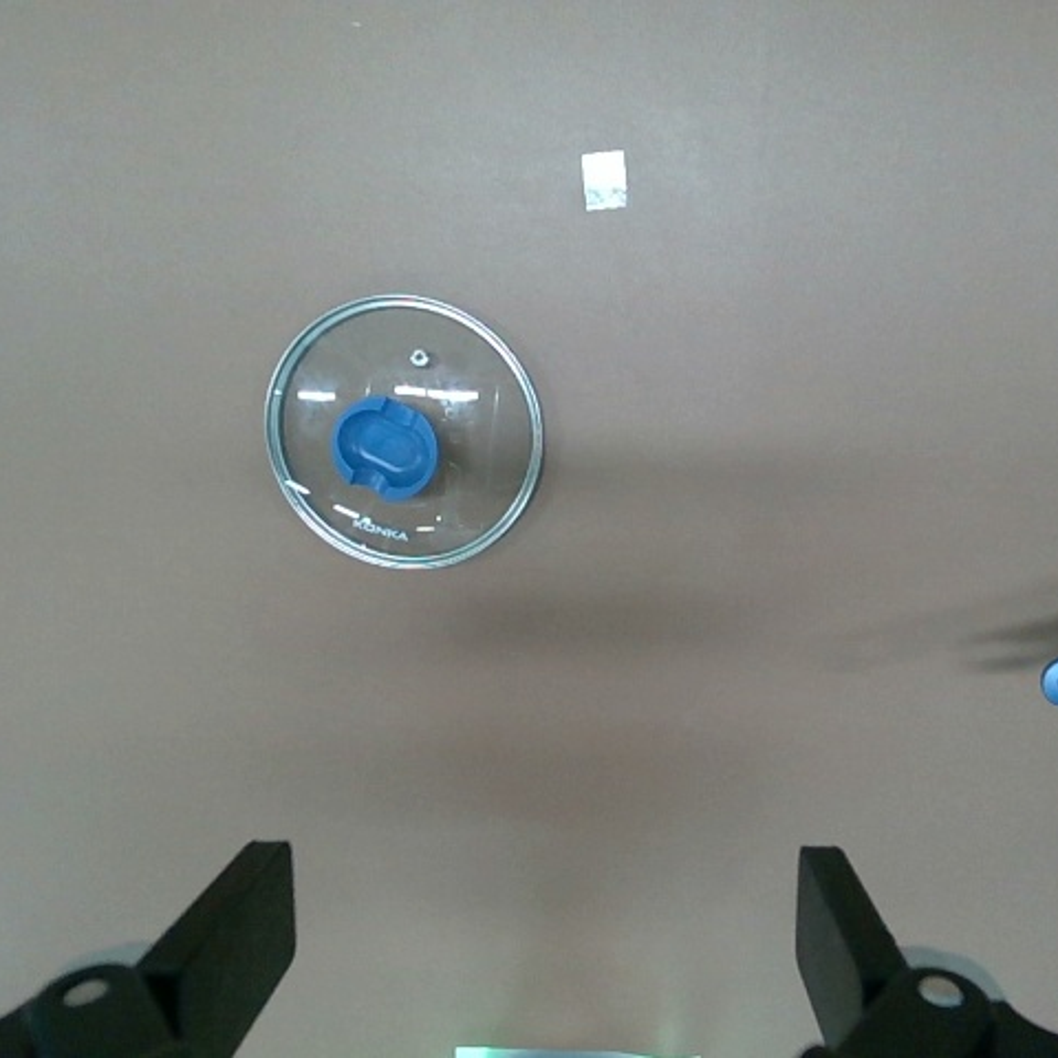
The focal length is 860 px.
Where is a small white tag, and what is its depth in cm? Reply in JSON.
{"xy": [605, 181], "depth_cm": 49.5}
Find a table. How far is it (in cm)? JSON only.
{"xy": [545, 880], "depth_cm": 62.5}
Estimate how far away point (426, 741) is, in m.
0.595
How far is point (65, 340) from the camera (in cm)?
52.2
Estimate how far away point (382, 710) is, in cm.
58.9
